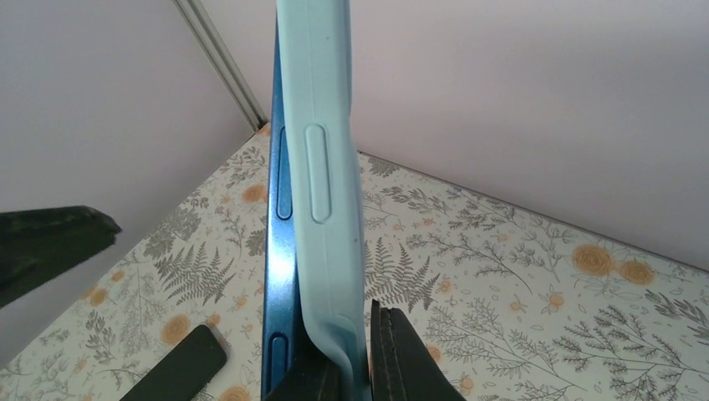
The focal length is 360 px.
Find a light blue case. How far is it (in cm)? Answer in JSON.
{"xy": [313, 20], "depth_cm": 6.4}
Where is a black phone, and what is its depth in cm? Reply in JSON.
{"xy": [181, 375], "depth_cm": 43.2}
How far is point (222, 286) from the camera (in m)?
0.509
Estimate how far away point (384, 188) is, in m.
0.544
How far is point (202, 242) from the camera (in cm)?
57.3
